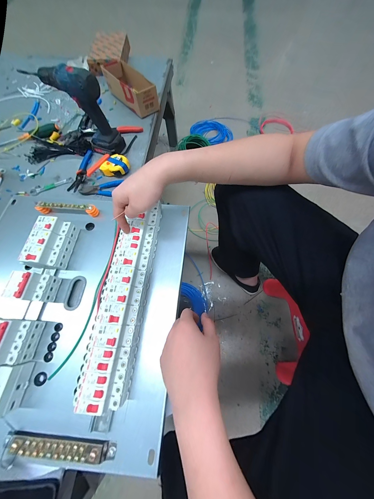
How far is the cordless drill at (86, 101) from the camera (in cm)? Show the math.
Opposite edges: (39, 67), (123, 151)
True span ≈ 34.3 cm
Span in pixels = √((123 − 39)² + (151 − 67)²) = 119 px
Focal length ≈ 190 px
Distance = focal length × true span ÷ span in pixels = 190 × 34.3 ÷ 119 = 54.8 cm
